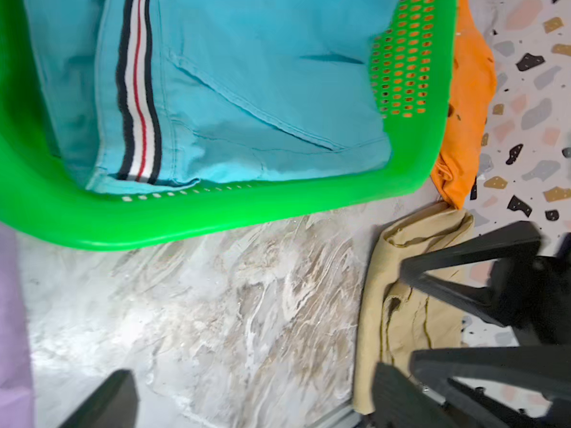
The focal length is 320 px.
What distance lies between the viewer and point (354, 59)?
310 millimetres

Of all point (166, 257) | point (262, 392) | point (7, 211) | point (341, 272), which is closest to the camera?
point (7, 211)

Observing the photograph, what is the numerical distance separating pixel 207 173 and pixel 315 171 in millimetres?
84

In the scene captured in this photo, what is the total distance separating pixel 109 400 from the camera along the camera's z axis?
0.078 m

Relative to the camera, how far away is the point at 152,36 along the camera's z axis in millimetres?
154

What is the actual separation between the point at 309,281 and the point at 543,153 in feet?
1.867

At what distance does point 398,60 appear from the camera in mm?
322

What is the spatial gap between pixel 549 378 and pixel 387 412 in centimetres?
9.3

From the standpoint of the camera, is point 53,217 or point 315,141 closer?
point 53,217

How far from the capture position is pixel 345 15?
0.270 m

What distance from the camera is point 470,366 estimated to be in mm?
154

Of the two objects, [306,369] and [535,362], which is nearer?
[535,362]

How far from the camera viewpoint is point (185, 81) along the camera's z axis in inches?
6.87

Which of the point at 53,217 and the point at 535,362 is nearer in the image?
the point at 53,217

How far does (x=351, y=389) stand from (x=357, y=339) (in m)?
0.071

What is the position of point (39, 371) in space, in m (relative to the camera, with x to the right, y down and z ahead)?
(-0.159, 0.095, 0.199)

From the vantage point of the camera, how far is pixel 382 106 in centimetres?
33.6

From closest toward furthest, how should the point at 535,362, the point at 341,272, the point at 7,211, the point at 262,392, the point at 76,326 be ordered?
the point at 7,211
the point at 535,362
the point at 76,326
the point at 262,392
the point at 341,272

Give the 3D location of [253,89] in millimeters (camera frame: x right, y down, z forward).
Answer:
(-23, -81, 217)

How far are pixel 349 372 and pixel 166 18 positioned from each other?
1.497 ft

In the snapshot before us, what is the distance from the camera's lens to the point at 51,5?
0.124 metres

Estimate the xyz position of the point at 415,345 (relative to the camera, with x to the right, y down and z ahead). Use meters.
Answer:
(0.206, 0.196, 0.555)

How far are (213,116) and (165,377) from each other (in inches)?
7.98
